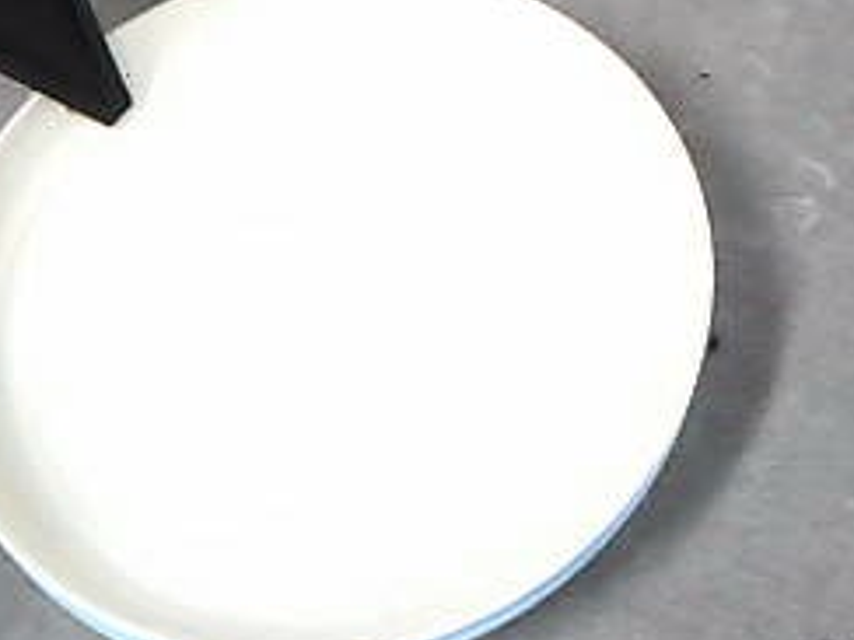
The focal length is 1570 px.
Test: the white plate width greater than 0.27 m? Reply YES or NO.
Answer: NO
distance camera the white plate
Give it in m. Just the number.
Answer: 0.432
